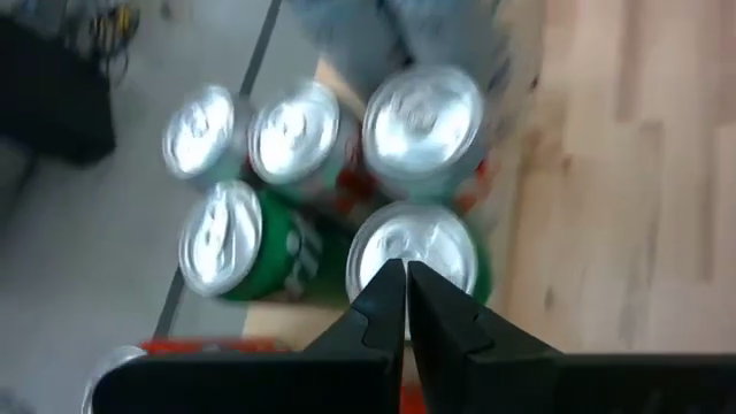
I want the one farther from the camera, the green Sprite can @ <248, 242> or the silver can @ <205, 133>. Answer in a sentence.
Depth comparison of the green Sprite can @ <248, 242> and the silver can @ <205, 133>: the farther is the silver can.
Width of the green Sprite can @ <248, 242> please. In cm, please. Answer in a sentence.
For the green Sprite can @ <248, 242>, the width is 7.4 cm.
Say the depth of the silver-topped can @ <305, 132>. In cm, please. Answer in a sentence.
The z-distance from the camera to the silver-topped can @ <305, 132> is 19.0 cm.
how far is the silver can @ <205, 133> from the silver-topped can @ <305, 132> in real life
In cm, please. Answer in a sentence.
As the crow flies, the silver-topped can @ <305, 132> to the silver can @ <205, 133> is 6.8 cm.
